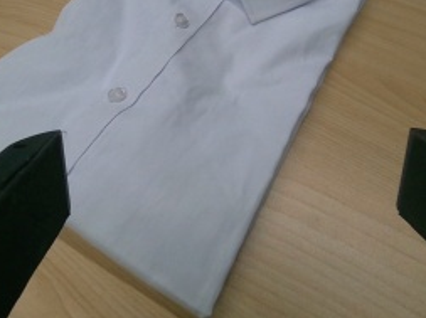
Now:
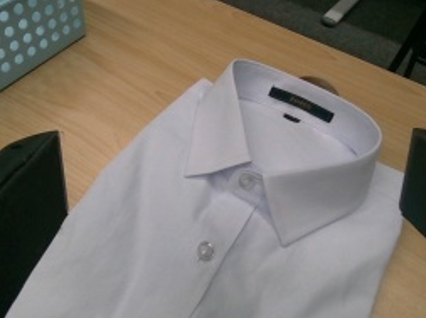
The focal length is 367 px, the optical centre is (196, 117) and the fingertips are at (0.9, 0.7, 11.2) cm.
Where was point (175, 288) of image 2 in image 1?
[156, 45]
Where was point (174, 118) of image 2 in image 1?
out of view
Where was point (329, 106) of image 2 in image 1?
out of view
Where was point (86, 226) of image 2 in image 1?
[77, 13]
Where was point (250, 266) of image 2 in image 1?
[222, 38]
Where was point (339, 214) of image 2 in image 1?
[302, 0]
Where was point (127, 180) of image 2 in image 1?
out of view
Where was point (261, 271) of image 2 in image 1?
[233, 41]
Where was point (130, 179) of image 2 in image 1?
out of view
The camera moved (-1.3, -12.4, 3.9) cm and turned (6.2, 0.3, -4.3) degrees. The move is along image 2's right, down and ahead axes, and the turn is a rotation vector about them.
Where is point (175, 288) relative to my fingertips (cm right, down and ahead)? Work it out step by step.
Same point in image 1: (156, 45)
Lens distortion: small
Corrected for the turn = (156, 45) rotated by (-6.2, -0.3, 4.3) degrees = (159, 83)
Shift in y = 83 - 288 = -205 px
Pixels from centre = 83 - 117 = -34 px
Depth = (focal length × move down - pixels from centre × move ahead) / shift = (367 × (-12.4) - (-34) × 3.9) / (-205) = (-4550.8 - (-132.6)) / (-205) = -4418.2 / (-205) = 21.6 cm
Right of the camera = (x - centre x) × depth / focal length = (175 - 196) × 21.6 / 367 = -1.2 cm
Down from the camera = (y - centre y) × depth / focal length = (288 - 117) × 21.6 / 367 = 10.1 cm
Offset = (right, down, depth) - fingertips = (-1.2, 10.1, 21.6) - (0.9, 0.7, 11.2) = (-2.1, 9.4, 10.4) cm
Would closing now pinch that exact spot? no
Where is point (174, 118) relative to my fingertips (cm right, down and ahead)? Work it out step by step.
Same point in image 1: out of view, so can't triangulate
Estimated depth ≈ 30.9 cm
Right of the camera = (x - centre x) × depth / focal length = (174 - 196) × 30.9 / 367 = -1.9 cm
Down from the camera = (y - centre y) × depth / focal length = (118 - 117) × 30.9 / 367 = 0.1 cm
Offset = (right, down, depth) - fingertips = (-1.9, 0.1, 30.9) - (0.9, 0.7, 11.2) = (-2.8, -0.6, 19.7) cm
Would closing now pinch that exact spot? no
